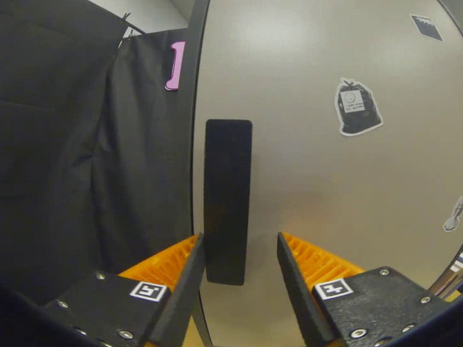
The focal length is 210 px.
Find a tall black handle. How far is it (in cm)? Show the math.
Pixel: (227, 198)
Edges: (203, 201), (249, 203)
Span in the image = √((249 - 203)² + (203 - 201)²) = 46 px
Real span ≈ 3.0 cm
Depth = focal length × real span / span in the image = 210 × 3.0 / 46 = 13.7 cm
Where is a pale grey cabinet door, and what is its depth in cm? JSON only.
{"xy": [342, 162], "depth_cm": 15.0}
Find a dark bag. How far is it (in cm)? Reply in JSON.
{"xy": [358, 107], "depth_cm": 15.1}
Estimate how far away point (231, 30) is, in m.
0.167
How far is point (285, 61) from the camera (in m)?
0.160
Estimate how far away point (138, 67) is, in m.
1.021
